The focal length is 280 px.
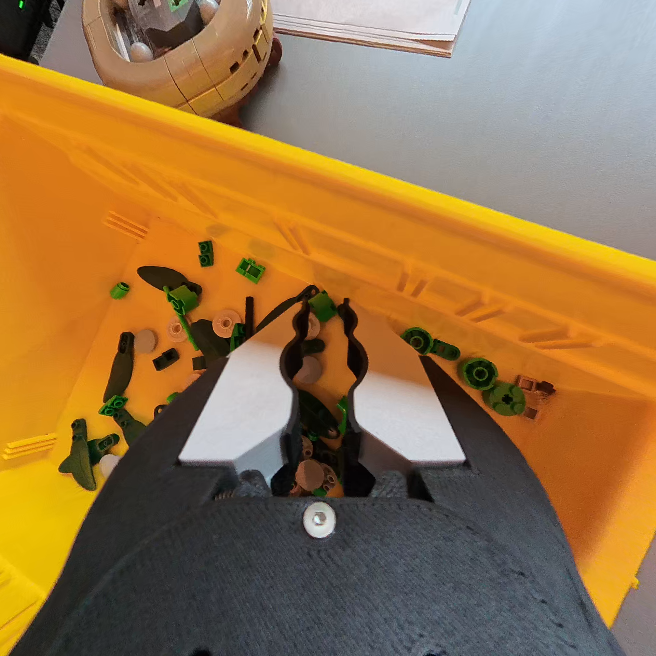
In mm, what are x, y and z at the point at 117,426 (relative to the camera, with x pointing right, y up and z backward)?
(-138, -65, -181)

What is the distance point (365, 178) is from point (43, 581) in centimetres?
22.4

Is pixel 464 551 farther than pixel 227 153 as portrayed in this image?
No

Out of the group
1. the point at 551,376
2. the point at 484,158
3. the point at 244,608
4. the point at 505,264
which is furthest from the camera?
the point at 484,158

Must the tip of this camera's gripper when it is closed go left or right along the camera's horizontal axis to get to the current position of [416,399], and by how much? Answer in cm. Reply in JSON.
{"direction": "right", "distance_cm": 2.6}

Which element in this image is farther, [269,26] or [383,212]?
[269,26]

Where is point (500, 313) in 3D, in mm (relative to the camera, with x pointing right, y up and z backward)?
(53, 4, -85)

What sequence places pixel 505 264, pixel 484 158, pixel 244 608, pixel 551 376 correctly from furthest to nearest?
1. pixel 484 158
2. pixel 551 376
3. pixel 505 264
4. pixel 244 608

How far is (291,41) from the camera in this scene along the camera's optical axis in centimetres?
17.9

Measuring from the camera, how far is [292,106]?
0.177 meters

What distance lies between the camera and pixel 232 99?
0.145 meters

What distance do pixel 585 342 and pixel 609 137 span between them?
142 mm

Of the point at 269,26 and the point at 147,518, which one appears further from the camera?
the point at 269,26

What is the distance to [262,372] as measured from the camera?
0.290 feet

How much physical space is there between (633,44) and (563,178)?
0.252ft

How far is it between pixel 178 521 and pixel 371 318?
0.089 metres

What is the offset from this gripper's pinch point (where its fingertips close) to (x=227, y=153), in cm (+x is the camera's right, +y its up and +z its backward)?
(-2.6, 3.1, 8.1)

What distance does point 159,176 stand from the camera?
0.106 m

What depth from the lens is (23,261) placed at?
14.0 centimetres

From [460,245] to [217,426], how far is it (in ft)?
0.246

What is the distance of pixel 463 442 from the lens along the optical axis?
0.067 metres

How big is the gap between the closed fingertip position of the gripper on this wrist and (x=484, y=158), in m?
0.120

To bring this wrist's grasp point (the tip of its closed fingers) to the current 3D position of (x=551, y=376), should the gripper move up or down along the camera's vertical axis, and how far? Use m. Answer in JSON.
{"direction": "down", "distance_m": 0.036}

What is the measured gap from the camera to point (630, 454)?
0.092 metres

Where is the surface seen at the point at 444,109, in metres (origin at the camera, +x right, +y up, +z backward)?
(0.067, 0.126, -0.160)

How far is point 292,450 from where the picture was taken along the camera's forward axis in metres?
0.076
